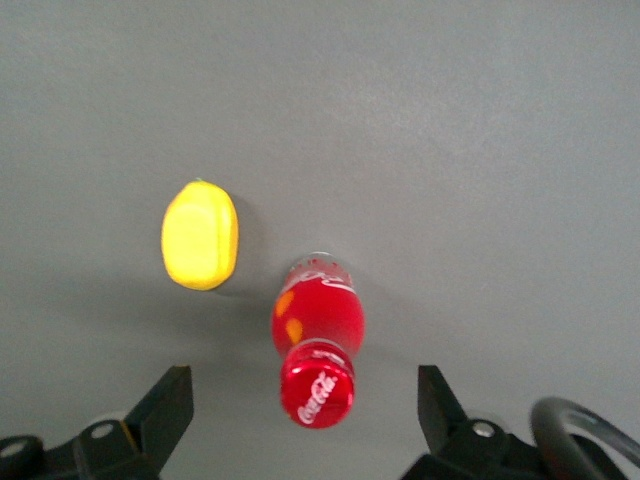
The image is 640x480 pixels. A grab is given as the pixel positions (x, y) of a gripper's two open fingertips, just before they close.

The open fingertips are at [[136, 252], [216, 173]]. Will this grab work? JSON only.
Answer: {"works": false, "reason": "slips"}

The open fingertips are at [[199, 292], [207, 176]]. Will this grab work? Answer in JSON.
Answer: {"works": true}

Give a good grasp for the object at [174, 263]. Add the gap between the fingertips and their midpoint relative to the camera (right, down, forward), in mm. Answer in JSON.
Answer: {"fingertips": [[152, 232], [260, 243]], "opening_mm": 83, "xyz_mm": [-90, -2, 296]}

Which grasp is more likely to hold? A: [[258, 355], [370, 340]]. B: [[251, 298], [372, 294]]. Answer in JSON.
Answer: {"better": "A", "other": "slips"}

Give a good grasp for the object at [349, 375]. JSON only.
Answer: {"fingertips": [[256, 361], [374, 354]]}

